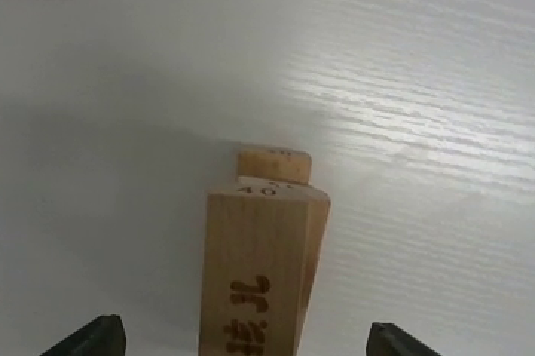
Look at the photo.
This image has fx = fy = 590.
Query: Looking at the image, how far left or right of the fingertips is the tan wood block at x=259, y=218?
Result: right: 0.5 cm
